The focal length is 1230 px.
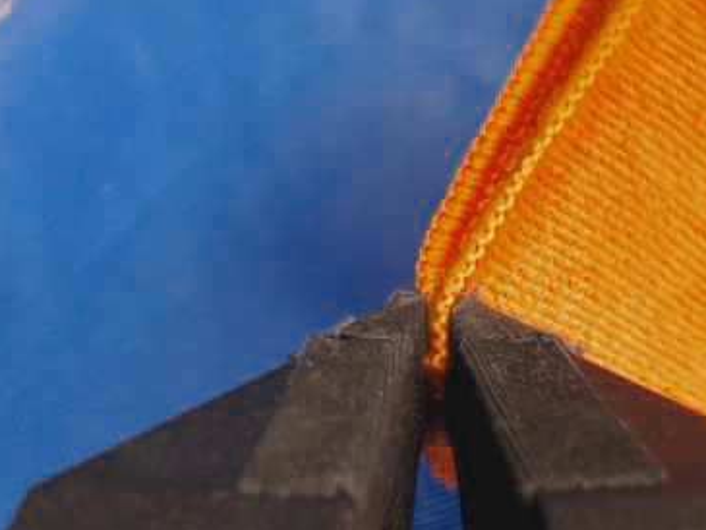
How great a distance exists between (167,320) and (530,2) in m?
0.097

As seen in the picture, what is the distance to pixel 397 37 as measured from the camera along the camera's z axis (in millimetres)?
250

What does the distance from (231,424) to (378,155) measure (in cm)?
14.8

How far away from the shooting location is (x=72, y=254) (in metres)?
0.238

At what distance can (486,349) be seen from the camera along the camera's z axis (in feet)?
0.411

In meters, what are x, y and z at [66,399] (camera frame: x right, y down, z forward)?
(-0.052, 0.025, 0.227)

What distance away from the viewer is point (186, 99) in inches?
9.80

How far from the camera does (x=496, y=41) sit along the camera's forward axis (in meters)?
0.248

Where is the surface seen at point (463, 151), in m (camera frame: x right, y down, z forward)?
(0.021, -0.022, 0.239)

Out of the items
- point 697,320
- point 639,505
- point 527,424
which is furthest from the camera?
point 697,320

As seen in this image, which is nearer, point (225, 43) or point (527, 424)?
point (527, 424)

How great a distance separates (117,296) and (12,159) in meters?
0.038

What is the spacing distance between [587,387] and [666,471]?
0.079 feet

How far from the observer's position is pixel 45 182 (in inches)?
9.64

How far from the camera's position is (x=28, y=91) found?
25.3cm

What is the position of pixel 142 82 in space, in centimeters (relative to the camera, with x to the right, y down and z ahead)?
(-4.3, -3.7, 25.1)

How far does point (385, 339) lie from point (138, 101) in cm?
13.8

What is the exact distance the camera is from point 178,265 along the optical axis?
235mm

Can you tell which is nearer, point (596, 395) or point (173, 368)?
point (596, 395)

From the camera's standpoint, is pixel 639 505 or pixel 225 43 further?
pixel 225 43

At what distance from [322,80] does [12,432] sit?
90 mm

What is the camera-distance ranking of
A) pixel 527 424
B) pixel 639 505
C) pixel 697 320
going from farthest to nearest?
pixel 697 320 > pixel 527 424 > pixel 639 505

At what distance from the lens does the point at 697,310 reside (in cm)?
20.3
